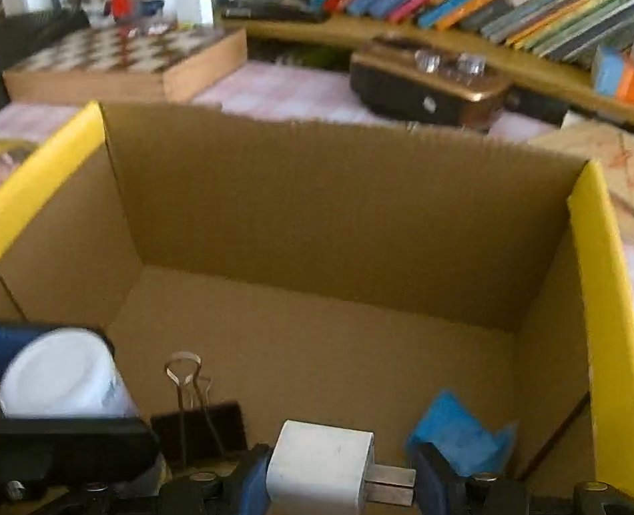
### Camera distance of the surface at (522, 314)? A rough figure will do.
about 10 in

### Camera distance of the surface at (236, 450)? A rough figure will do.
about 8 in

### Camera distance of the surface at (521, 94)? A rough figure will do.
about 18 in

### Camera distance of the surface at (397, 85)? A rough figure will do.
about 16 in

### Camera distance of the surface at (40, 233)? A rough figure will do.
about 8 in

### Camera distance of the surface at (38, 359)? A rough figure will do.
about 4 in

